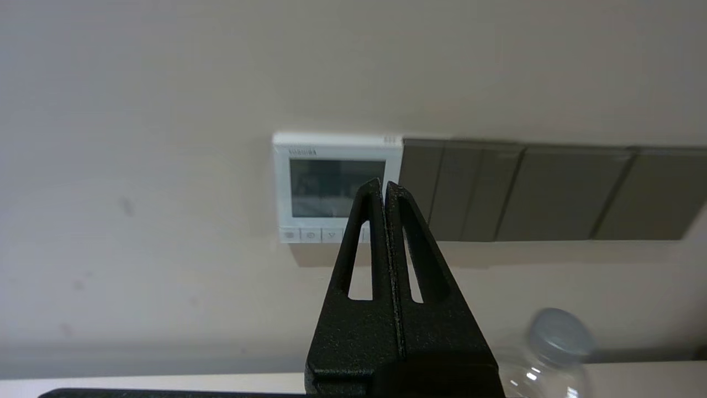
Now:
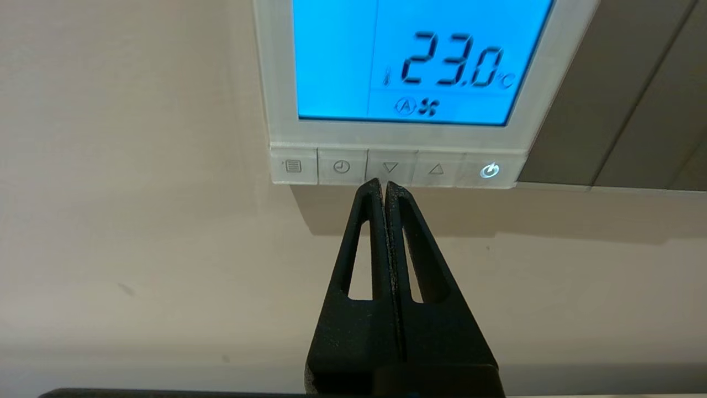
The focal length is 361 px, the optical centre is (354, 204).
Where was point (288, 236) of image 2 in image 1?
[286, 269]
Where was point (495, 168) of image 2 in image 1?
hidden
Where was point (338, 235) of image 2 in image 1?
[313, 268]
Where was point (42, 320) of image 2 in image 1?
[137, 325]
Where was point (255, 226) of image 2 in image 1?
[269, 264]
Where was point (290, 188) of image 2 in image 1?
[288, 245]
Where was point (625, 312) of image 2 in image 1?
[489, 313]
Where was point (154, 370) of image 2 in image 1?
[196, 364]
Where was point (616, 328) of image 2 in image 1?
[489, 324]
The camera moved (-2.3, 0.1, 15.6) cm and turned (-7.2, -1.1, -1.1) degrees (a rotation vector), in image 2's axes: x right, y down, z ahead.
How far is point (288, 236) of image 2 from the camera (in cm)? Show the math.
Same point in image 1: (286, 269)
Lens distortion: small
Without the rotation = (286, 269) rotated by (7.2, 1.1, 1.1) degrees = (293, 222)
Parallax in y = 222 − 236 = -14 px
Pixels from centre = 222 − 204 = 18 px
Depth = (focal length × move down − pixels from centre × move ahead) / parallax = (361 × 0.1 − 18 × 15.6) / (-14) = (36.1 − 280.8) / (-14) = -244.7 / (-14) = 17.5 cm
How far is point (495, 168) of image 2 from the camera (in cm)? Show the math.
Same point in image 1: hidden, so can't triangulate
Depth by eye ≈ 12.2 cm
